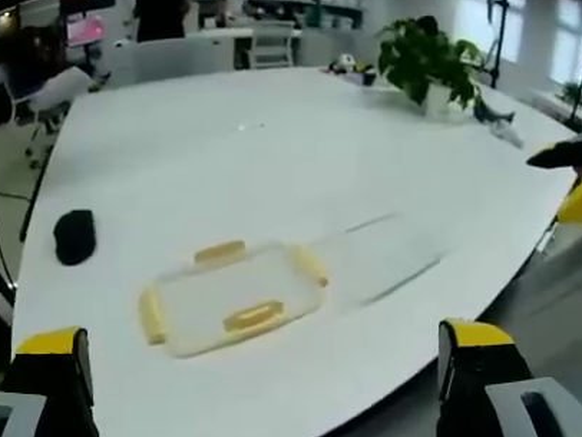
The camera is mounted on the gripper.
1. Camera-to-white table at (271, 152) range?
About 58.6 centimetres.
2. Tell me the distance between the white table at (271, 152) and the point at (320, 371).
About 42.9 centimetres.
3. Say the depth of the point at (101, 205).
About 41.6 centimetres.
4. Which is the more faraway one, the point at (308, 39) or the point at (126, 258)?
The point at (308, 39).
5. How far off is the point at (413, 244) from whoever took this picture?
About 41.2 centimetres.
